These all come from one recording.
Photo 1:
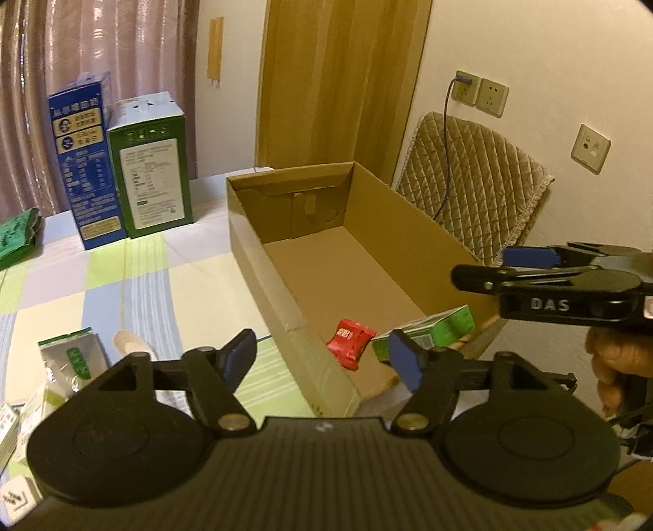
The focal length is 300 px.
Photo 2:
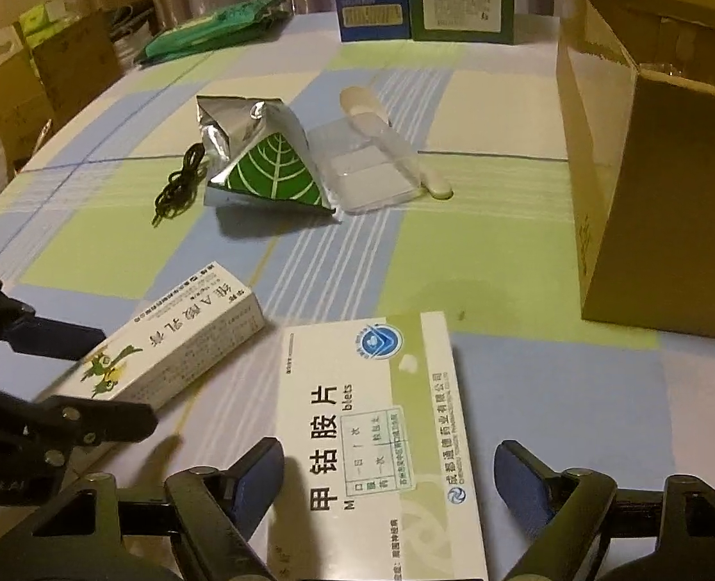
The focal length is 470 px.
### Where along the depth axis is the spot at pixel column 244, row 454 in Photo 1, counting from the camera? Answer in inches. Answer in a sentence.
Along the camera's viewing axis, the spot at pixel column 244, row 454 in Photo 1 is 2.0 in out.

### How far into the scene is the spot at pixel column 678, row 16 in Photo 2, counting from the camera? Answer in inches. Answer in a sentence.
Along the camera's viewing axis, the spot at pixel column 678, row 16 in Photo 2 is 12.9 in out.

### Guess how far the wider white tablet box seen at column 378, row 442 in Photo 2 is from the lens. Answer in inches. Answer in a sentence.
The camera sees the wider white tablet box seen at column 378, row 442 in Photo 2 at a depth of 6.3 in.

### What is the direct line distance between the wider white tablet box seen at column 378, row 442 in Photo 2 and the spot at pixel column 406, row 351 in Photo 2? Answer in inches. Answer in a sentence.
Measured in 3D, the distance from the wider white tablet box seen at column 378, row 442 in Photo 2 to the spot at pixel column 406, row 351 in Photo 2 is 1.5 in.

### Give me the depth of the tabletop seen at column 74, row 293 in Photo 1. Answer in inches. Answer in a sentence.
By my estimate, the tabletop seen at column 74, row 293 in Photo 1 is 13.7 in from the camera.

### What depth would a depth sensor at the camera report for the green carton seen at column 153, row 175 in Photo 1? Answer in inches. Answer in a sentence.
Seen from the camera, the green carton seen at column 153, row 175 in Photo 1 lies at a depth of 16.5 in.

